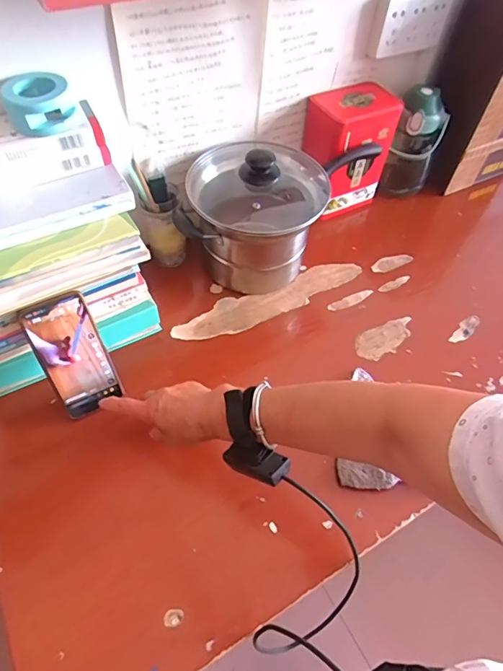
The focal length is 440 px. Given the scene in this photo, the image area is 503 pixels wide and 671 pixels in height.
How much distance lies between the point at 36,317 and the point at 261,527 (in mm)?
366

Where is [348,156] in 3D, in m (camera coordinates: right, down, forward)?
(0.165, -0.305, 0.748)

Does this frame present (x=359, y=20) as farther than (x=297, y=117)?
No

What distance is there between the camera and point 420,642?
1.076m

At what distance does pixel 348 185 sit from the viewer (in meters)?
0.792

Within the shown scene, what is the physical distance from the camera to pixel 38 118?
487mm

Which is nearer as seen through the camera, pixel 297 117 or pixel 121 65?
pixel 121 65

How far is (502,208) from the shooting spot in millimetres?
1150

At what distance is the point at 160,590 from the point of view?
1.590 ft

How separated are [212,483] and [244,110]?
0.554 m

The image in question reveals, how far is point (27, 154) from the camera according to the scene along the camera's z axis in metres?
0.501

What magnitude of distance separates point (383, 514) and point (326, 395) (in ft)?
0.780

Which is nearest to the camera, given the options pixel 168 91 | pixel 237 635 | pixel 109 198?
pixel 237 635

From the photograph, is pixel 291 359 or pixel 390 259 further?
pixel 390 259

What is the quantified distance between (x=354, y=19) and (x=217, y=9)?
0.227 metres

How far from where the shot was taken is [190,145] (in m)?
0.681

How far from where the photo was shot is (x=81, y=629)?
0.459 metres

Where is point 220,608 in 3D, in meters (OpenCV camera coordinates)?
(-0.034, 0.297, 0.476)

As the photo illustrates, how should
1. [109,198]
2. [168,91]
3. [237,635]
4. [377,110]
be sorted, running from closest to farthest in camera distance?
[237,635] < [109,198] < [168,91] < [377,110]

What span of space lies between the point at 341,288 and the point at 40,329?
0.469 m

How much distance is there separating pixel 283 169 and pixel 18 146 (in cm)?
38.5

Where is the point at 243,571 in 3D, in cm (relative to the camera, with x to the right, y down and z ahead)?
(-0.9, 26.9, 49.9)

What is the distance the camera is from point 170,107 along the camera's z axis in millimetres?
616
